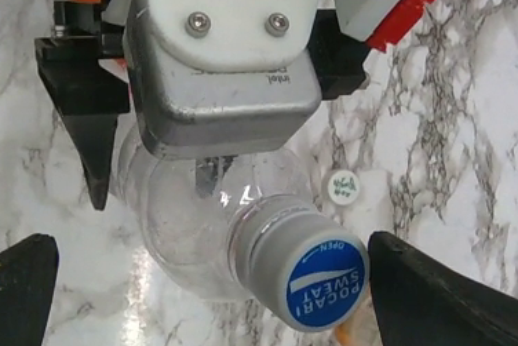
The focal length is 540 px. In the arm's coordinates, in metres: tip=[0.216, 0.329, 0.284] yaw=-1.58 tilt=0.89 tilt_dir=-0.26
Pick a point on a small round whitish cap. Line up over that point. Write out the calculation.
Small round whitish cap: pixel (302, 265)
Going straight down, the gripper lands at: (195, 238)
Offset right in the picture ≈ 0.019 m
Offset up in the picture ≈ -0.003 m
Picture right, in the arm's axes = (cos(yaw), sin(yaw)) = (cos(-1.58), sin(-1.58)) = (-0.009, -1.000)
Picture up, in the arm's axes = (-sin(yaw), cos(yaw)) = (1.000, -0.009)
Move = offset right * picture right + offset up * picture up = 0.019 * (-0.009, -1.000) + (-0.003) * (1.000, -0.009) = (-0.003, -0.019) m
Target = tip + move = (0.216, 0.329) + (-0.003, -0.019) = (0.213, 0.310) m
Length of the move = sqrt((-0.003)^2 + (-0.019)^2) = 0.019 m
Lined up already (within 0.02 m)? 0.019 < 0.02, so yes
